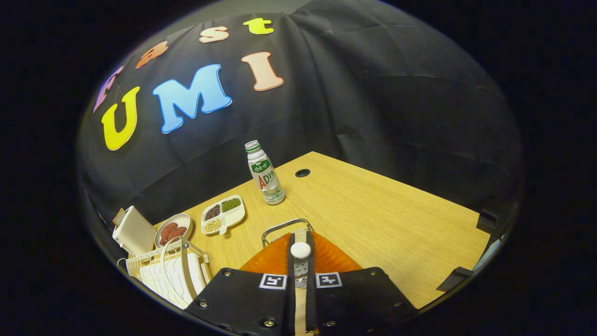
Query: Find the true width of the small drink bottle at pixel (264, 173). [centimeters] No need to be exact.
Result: 6 centimeters
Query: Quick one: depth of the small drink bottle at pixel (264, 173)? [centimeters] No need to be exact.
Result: 35 centimeters
